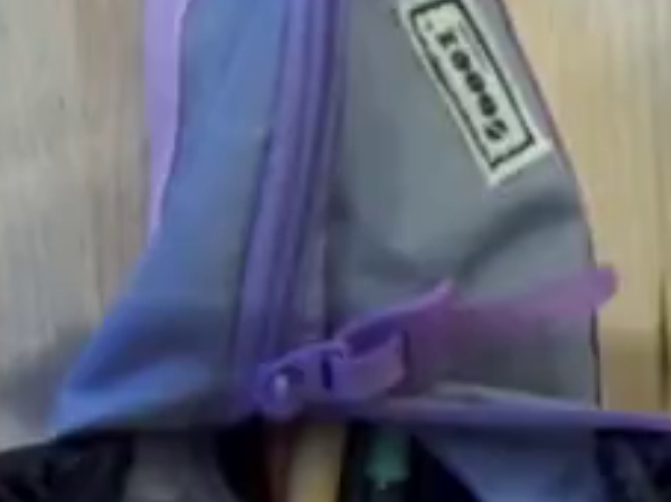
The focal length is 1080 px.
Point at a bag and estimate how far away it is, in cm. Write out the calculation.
Position in the image: (370, 284)
Endpoints: (136, 430), (590, 252)
Size in pixels = √((590 − 136)² + (430 − 252)²) = 488 px
Actual size ≈ 9.6 cm
Distance = focal length × actual size ÷ size in pixels = 1080 × 9.6 ÷ 488 = 21.2 cm
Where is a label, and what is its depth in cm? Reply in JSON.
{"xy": [447, 31], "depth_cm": 20.5}
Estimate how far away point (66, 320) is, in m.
0.256
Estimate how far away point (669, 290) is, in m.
0.268
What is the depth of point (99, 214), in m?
0.255
